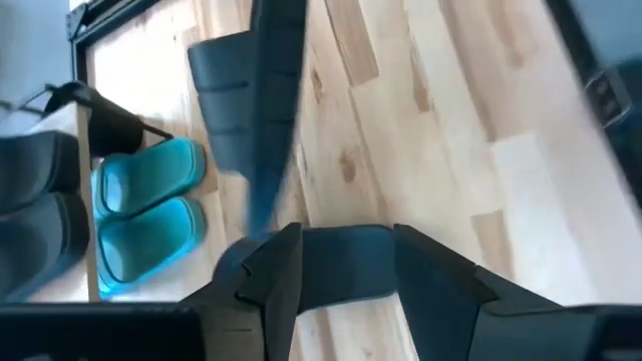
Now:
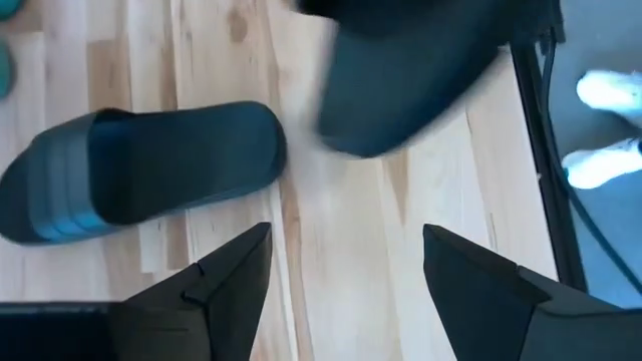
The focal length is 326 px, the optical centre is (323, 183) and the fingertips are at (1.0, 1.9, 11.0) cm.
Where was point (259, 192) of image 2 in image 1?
[383, 298]
